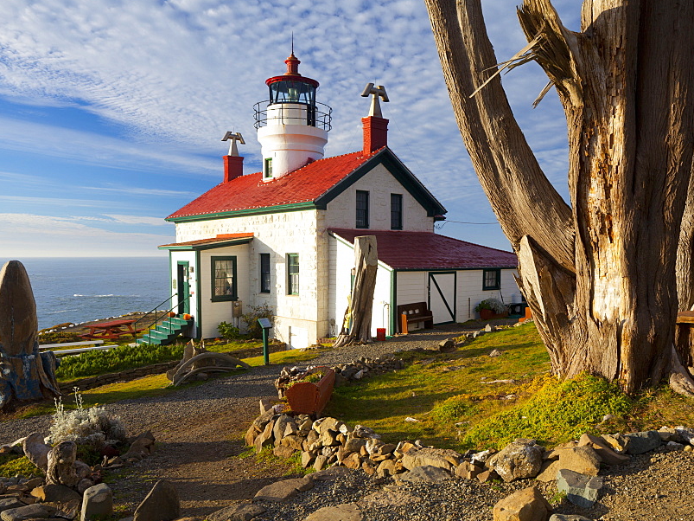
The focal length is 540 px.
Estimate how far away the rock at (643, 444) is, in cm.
489.1
